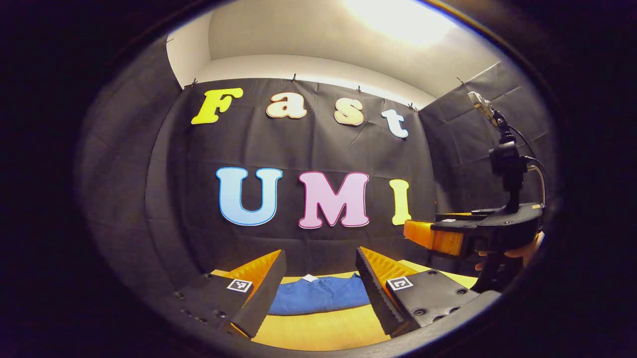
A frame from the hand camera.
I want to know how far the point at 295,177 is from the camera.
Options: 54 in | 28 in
28 in
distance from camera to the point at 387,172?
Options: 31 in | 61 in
31 in
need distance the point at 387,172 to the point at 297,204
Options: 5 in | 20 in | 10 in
20 in
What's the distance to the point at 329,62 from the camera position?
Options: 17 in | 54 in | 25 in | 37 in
37 in
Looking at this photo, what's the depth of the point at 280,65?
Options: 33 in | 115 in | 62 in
33 in
